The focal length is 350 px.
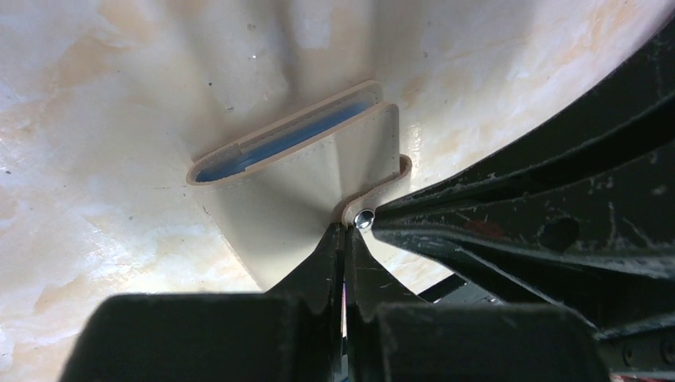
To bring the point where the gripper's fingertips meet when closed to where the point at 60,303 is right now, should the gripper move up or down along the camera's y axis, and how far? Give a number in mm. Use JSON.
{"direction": "down", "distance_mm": 22}

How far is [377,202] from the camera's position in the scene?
0.145m

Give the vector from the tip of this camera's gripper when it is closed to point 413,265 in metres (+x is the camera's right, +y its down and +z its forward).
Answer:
(0.053, 0.037, 0.111)

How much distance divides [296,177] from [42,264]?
89 millimetres

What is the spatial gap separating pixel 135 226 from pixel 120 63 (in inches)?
2.29

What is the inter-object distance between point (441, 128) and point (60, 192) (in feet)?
0.502

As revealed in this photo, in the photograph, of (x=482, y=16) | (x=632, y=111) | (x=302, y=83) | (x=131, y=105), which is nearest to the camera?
(x=632, y=111)

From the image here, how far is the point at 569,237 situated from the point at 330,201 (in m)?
0.082

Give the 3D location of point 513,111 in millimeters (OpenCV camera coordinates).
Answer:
(96, -45, 192)

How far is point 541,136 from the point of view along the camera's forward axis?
0.089 metres

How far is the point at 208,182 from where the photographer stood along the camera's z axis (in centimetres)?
10.8

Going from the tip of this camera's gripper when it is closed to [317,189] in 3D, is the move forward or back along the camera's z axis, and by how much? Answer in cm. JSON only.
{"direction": "back", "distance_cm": 2.2}

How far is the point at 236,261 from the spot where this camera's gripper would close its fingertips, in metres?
0.052

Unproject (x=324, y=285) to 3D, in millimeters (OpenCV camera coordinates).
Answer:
(-5, 23, 83)

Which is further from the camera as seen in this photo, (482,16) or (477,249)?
(482,16)

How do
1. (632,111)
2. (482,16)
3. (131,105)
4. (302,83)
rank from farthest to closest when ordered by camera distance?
(482,16)
(302,83)
(131,105)
(632,111)

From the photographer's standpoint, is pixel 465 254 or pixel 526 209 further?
pixel 465 254

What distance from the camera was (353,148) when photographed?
0.409 feet

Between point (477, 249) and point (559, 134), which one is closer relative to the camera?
point (559, 134)

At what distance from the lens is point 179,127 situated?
10.6 centimetres

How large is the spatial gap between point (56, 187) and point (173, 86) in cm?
4.6

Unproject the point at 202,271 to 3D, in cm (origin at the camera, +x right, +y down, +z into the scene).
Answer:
(-6.2, 3.6, 15.2)

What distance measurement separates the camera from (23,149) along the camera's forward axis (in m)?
0.089

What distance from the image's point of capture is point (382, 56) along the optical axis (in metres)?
0.126

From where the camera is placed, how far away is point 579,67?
19.8 cm

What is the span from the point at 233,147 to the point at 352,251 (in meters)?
0.053

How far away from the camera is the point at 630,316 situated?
8.3 centimetres
